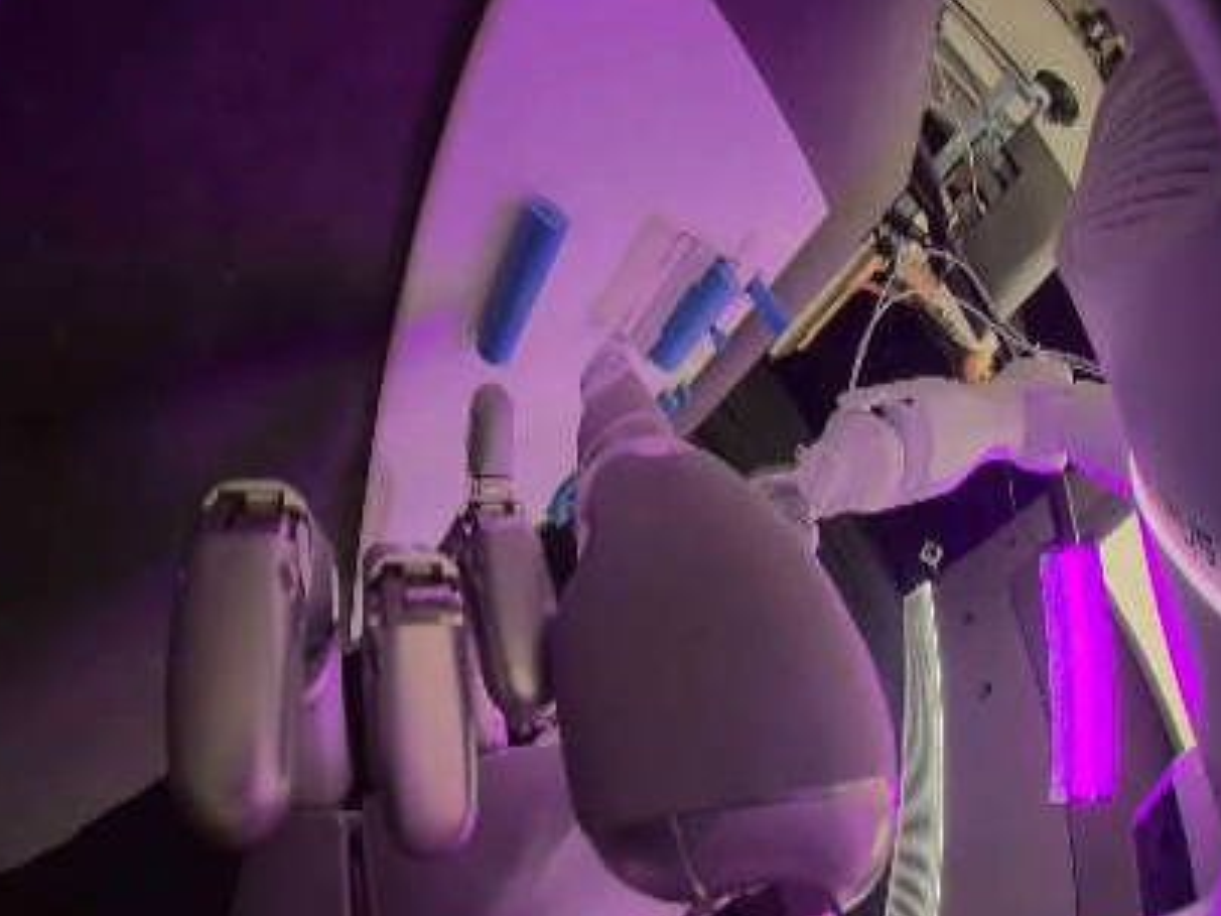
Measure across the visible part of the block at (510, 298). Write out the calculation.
True size ≈ 4.5 cm
Edge pixels: (487, 354), (550, 207)
Apparent size = √((550 − 487)² + (354 − 207)²) = 160 px
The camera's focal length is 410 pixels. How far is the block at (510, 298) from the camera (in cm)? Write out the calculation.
Distance from the camera = focal length × true size / apparent size = 410 × 4.5 / 160 = 11.5 cm
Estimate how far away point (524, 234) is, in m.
0.110
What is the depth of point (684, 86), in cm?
11.0
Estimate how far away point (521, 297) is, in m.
0.122
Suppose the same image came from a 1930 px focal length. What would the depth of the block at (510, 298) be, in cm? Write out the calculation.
Distance from the camera = focal length × true size / apparent size = 1930 × 4.5 / 160 = 54.3 cm
